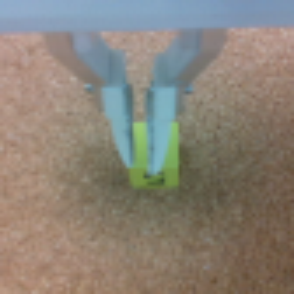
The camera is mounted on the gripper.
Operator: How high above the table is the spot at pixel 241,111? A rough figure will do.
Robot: approximately 0.00 m
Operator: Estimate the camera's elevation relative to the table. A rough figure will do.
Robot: approximately 0.25 m
